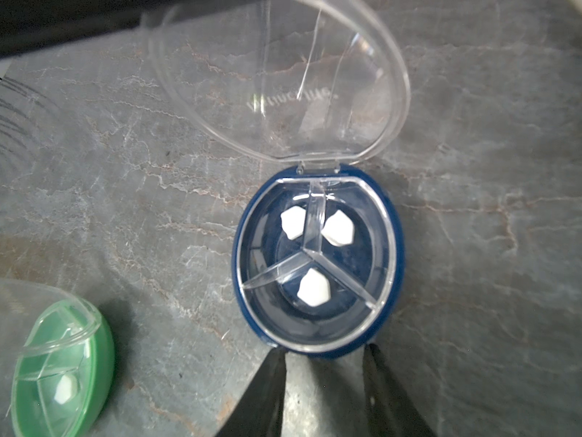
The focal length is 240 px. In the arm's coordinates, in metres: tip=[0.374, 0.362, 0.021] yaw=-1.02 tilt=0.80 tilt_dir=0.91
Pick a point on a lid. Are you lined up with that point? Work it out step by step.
Lid: at (286, 76)
Going straight down, the gripper lands at: (326, 356)
Offset right in the picture ≈ -0.026 m
Offset up in the picture ≈ 0.135 m
Picture right, in the arm's axes = (cos(yaw), sin(yaw)) = (cos(-1.02), sin(-1.02)) = (0.523, -0.852)
Picture up, in the arm's axes = (-sin(yaw), cos(yaw)) = (0.852, 0.523)
Move = offset right × picture right + offset up × picture up = -0.026 × (0.523, -0.852) + 0.135 × (0.852, 0.523) = (0.101, 0.093) m
Goal = tip + move = (0.374, 0.362) + (0.101, 0.093) = (0.475, 0.455) m
Length of the move = √(0.101² + 0.093²) = 0.137 m
Lined up (within 0.02 m)? 0.137 ≥ 0.02, so no
